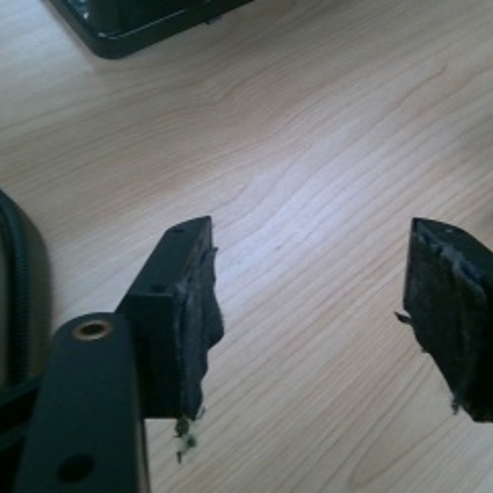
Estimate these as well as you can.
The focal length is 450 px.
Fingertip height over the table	8.8 cm
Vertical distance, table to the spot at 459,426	0.0 cm
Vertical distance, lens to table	18.8 cm
